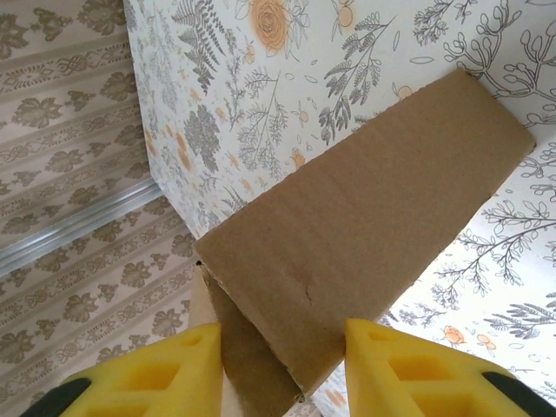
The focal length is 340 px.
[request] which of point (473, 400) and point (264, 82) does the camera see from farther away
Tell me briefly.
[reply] From the camera's viewpoint, the farther of point (473, 400) and point (264, 82) is point (264, 82).
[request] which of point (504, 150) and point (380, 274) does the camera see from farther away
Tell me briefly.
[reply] From the camera's viewpoint, the farther of point (504, 150) and point (380, 274) is point (504, 150).
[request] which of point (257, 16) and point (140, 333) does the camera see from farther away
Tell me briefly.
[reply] From the camera's viewpoint, the farther of point (257, 16) and point (140, 333) is point (140, 333).
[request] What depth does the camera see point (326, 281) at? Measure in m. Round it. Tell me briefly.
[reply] The estimated depth of point (326, 281) from the camera is 0.10 meters.
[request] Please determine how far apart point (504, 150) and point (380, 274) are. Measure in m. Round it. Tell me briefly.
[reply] A string stretched from point (504, 150) to point (380, 274) would measure 0.09 meters.
